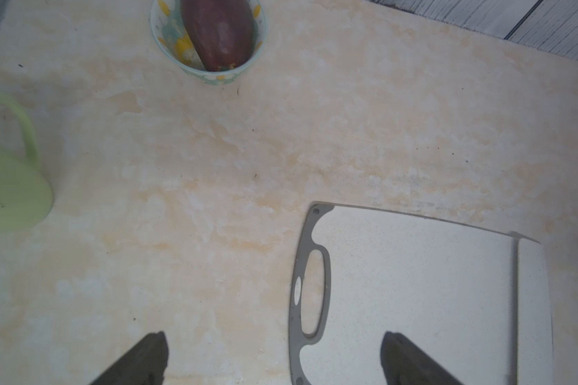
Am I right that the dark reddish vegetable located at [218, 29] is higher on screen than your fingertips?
yes
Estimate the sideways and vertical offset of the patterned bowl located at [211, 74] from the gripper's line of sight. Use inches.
2.1 in to the left, then 3.6 in up
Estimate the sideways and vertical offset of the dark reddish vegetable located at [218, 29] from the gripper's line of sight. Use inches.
1.8 in to the left, then 5.1 in up
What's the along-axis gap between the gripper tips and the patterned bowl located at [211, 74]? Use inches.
8.0 in
